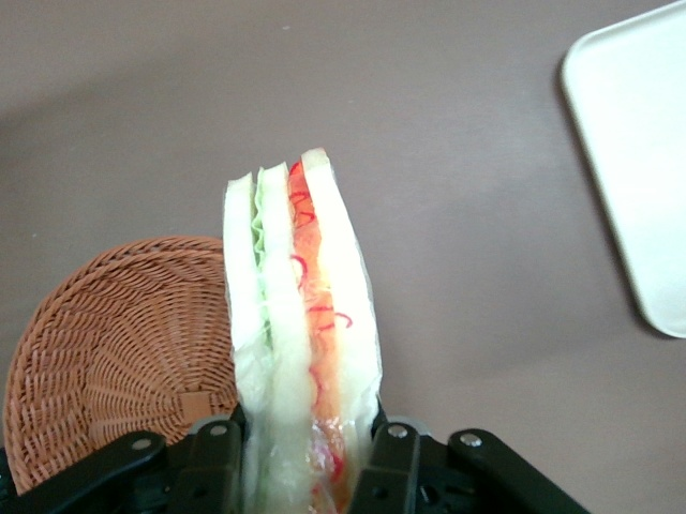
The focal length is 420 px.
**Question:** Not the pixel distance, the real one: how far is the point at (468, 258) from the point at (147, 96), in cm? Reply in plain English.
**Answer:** ~32.4 cm

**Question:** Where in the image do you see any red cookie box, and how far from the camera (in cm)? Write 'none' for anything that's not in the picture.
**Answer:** none

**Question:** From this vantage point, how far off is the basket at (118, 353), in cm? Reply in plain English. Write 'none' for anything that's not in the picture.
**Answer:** The basket at (118, 353) sits about 36.1 cm away.

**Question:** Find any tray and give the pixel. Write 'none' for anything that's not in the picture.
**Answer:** (639, 161)

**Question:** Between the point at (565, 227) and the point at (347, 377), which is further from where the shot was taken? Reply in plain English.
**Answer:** The point at (565, 227) is farther.

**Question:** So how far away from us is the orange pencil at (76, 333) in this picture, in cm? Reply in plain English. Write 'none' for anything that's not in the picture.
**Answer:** none

